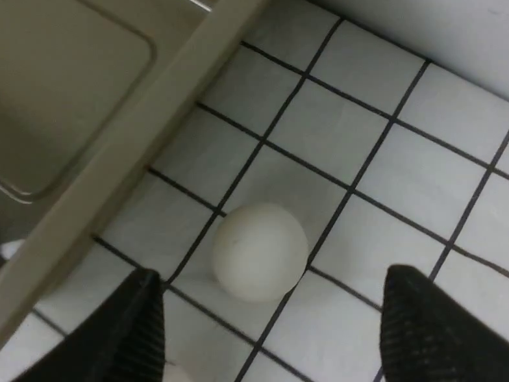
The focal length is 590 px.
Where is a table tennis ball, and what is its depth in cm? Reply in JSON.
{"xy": [260, 251], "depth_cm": 24.8}
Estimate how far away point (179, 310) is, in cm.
26.7
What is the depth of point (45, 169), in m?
0.29
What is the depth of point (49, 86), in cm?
30.7
